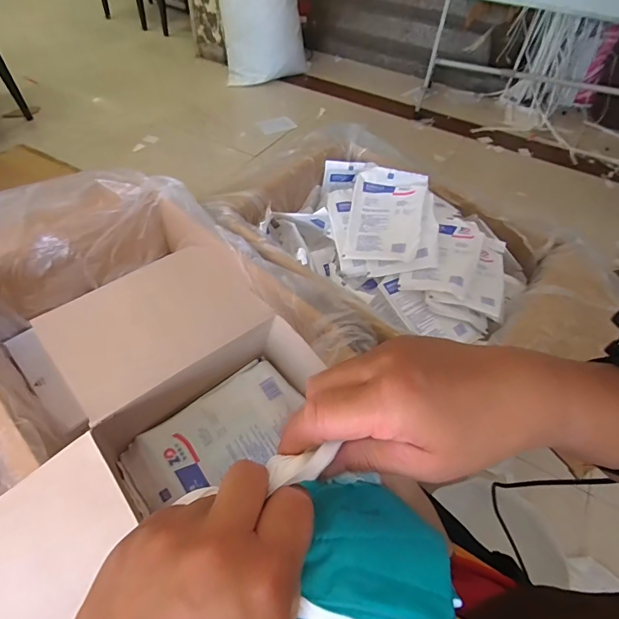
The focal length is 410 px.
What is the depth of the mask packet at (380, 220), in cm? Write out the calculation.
Opposite edges: (393, 170), (378, 260)
Physical span ≈ 16.6 cm
Apparent span = √((393 - 378)² + (260 - 170)²) = 91 px
Depth = focal length × physical span / apparent span = 410 × 16.6 / 91 = 74.8 cm
